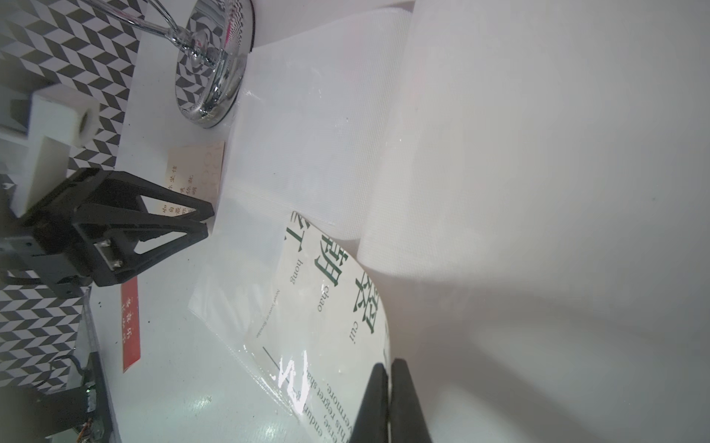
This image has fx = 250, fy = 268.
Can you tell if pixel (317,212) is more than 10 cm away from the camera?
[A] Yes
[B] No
A
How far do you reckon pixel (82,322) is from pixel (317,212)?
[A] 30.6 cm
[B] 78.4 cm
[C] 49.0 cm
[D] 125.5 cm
B
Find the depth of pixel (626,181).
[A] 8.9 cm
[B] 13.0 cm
A
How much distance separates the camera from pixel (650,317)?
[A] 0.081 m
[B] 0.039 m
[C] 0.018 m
A
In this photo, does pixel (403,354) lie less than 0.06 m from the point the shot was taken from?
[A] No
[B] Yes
A
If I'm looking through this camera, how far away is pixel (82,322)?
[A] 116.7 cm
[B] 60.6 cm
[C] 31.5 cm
B
